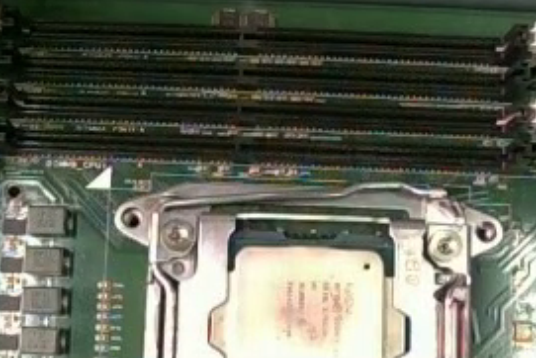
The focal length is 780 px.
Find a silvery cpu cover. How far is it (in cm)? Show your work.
Pixel: (171, 327)
Edges: (145, 344), (469, 344)
Size in the image = 469 − 145 = 324 px
Physical size ≈ 8.3 cm
Depth = focal length × physical size / size in the image = 780 × 8.3 / 324 = 20.0 cm
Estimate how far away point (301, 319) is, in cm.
19.8
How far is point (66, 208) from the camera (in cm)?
20.3
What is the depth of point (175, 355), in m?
0.199
